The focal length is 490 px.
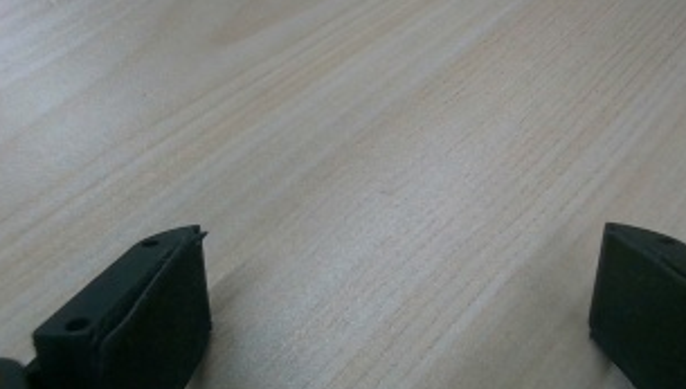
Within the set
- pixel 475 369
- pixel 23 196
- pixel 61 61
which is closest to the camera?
pixel 475 369

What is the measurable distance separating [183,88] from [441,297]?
0.297 feet

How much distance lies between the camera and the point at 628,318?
0.260 ft

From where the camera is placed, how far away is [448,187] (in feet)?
0.397

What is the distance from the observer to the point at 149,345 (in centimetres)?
6.9

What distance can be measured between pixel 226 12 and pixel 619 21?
123mm

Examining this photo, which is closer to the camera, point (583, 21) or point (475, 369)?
point (475, 369)

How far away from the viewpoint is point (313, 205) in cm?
11.9

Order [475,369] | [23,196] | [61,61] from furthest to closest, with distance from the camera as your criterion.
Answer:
[61,61] → [23,196] → [475,369]

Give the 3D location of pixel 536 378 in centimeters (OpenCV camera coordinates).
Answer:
(4.0, 3.8, 9.7)

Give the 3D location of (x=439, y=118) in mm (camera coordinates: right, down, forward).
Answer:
(26, -21, 133)

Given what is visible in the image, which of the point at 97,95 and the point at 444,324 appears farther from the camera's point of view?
the point at 97,95

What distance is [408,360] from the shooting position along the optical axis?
99mm

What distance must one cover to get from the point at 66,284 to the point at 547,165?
11.8cm

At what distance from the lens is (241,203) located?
0.120 m

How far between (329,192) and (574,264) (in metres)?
0.060

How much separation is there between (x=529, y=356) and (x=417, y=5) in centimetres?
11.1

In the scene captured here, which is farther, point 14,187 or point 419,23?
point 419,23

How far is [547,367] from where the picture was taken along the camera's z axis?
0.098 metres

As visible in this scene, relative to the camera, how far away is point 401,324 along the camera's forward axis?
0.103m

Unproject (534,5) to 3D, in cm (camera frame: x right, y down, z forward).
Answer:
(6.1, -6.0, 15.5)

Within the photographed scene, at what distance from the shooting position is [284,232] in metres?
0.115
